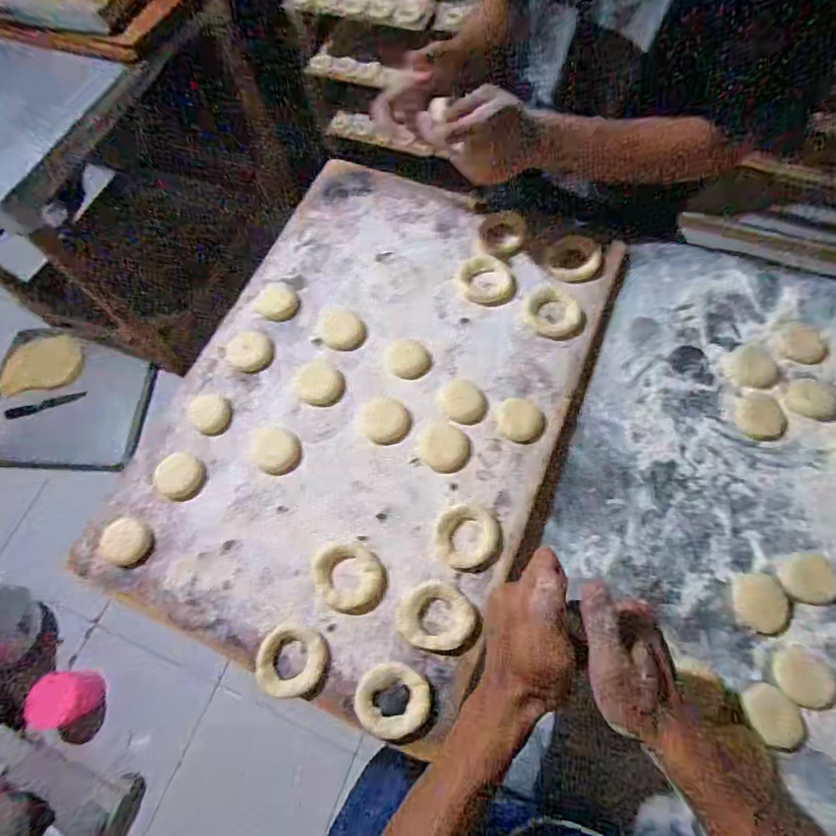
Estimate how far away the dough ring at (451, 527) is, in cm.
48.9
